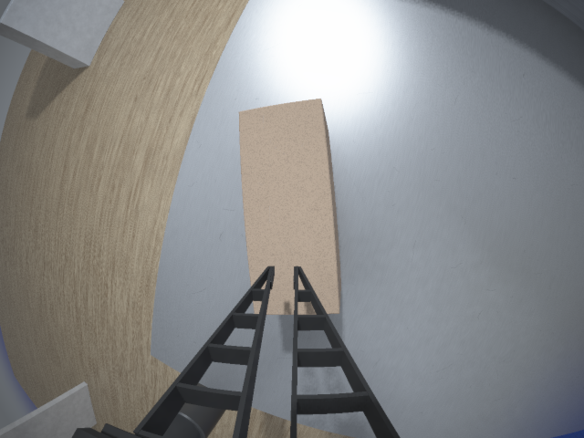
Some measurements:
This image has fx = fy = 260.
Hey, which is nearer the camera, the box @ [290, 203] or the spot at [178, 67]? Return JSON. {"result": "box @ [290, 203]"}
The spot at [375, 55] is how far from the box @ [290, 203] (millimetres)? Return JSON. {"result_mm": 232}
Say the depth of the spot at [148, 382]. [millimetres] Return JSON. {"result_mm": 1236}
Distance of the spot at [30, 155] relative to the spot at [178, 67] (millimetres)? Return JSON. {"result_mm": 1942}
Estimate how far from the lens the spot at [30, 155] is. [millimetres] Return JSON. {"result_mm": 1527}
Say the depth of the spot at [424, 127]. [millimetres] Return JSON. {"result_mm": 263}
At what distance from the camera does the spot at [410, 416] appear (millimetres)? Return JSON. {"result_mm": 269}
